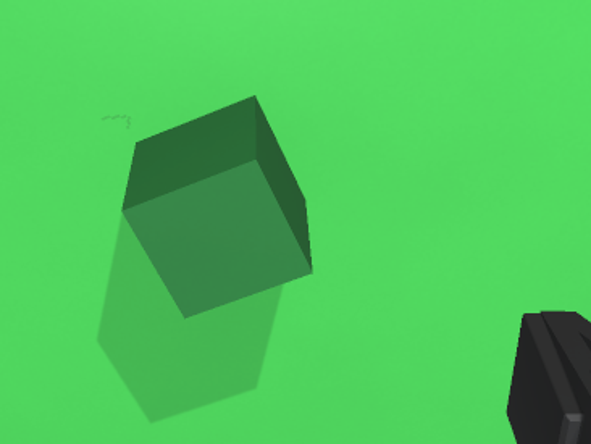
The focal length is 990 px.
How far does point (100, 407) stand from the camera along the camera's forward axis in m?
0.198

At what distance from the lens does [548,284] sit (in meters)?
0.186

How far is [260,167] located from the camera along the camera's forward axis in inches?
5.71

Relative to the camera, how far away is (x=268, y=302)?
0.608 feet

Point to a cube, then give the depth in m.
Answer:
(218, 209), 0.148 m

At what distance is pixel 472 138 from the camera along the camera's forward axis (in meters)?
0.169

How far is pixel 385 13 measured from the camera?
156 mm

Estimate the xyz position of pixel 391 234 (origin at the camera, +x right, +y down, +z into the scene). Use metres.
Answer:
(0.017, 0.002, 0.178)

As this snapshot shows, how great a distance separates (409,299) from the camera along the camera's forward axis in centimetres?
18.6

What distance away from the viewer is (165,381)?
19.5 cm

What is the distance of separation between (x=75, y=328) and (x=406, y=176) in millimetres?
68

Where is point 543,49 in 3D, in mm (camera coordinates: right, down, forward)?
(40, -28, 160)
